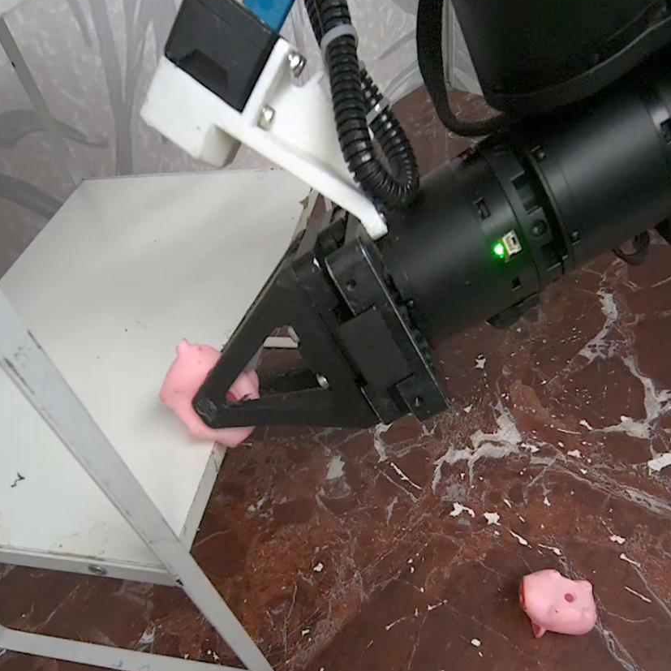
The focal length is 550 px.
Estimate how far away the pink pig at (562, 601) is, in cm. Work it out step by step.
Real size ≈ 4.2 cm
Edge pixels: (522, 604), (593, 599)
Size in pixels = √((593 − 522)² + (604 − 599)²) = 71 px
Distance from the camera = focal length × real size ÷ size in pixels = 550 × 4.2 ÷ 71 = 32.5 cm
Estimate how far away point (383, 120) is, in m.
0.193
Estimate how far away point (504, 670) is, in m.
0.329
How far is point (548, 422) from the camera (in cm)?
43.2
